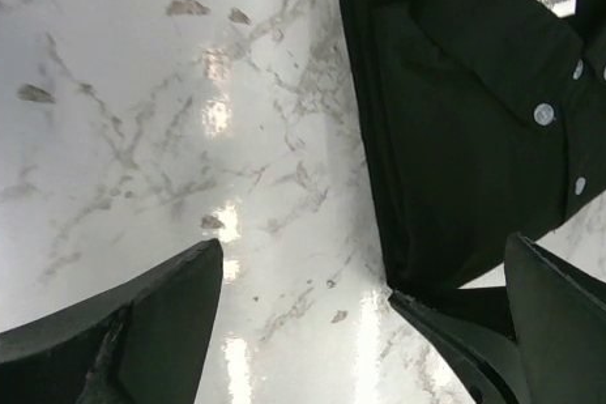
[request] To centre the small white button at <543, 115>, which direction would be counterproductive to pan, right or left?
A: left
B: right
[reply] A
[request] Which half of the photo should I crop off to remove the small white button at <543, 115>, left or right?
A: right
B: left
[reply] A
